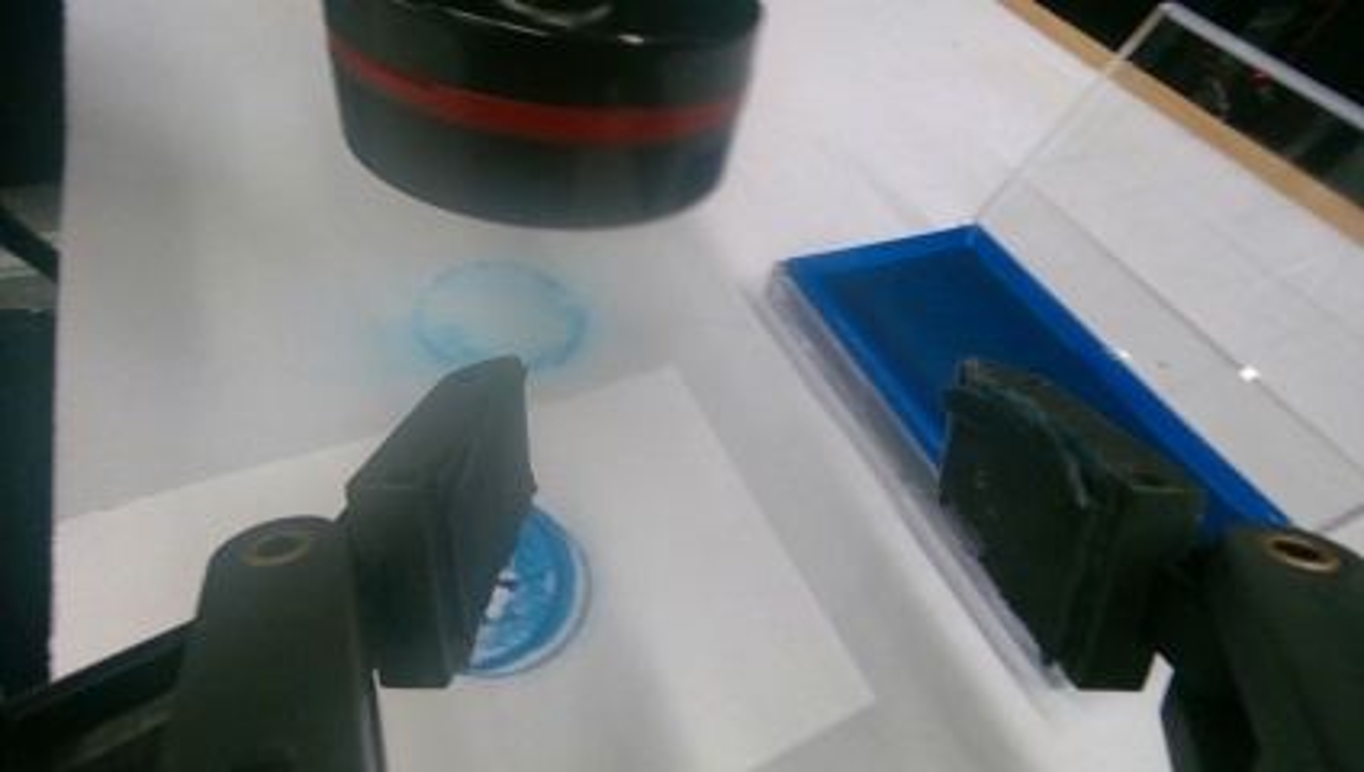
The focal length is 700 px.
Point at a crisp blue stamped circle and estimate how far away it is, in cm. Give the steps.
Pixel: (532, 599)
Endpoints: (508, 674), (568, 538)
Apparent span = sqrt((568 - 508)**2 + (674 - 538)**2) = 149 px
Real span ~ 3.2 cm
Distance from the camera = focal length * real span / apparent span = 700 * 3.2 / 149 = 15.0 cm
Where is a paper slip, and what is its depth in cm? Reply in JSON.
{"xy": [645, 532], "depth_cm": 16.8}
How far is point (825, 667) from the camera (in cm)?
15.4
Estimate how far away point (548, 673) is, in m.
0.143
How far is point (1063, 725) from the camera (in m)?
0.155
